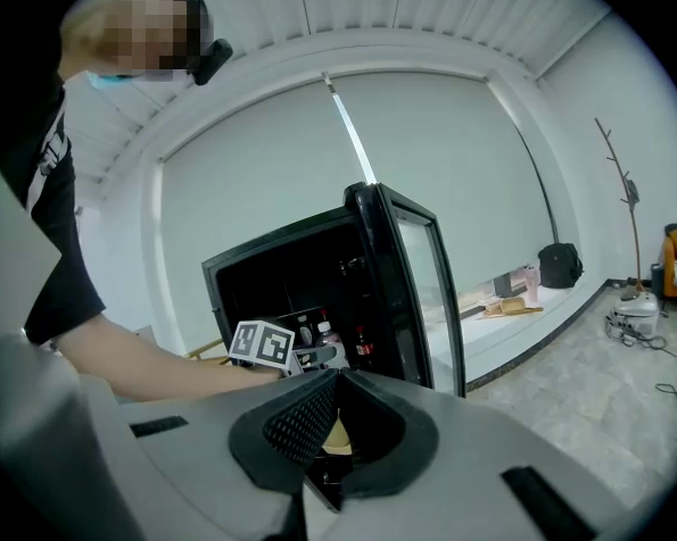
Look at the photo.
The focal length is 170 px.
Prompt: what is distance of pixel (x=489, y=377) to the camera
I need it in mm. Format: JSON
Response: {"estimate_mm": 776}

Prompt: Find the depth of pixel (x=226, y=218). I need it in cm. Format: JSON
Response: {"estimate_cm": 110.1}

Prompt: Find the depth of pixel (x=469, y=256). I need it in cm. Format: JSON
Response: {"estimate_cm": 100.8}

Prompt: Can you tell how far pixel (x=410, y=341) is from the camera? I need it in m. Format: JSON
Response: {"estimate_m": 0.244}

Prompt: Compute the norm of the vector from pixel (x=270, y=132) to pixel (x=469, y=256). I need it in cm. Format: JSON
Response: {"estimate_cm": 172.3}

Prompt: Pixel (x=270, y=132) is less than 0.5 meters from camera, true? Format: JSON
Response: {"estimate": false}

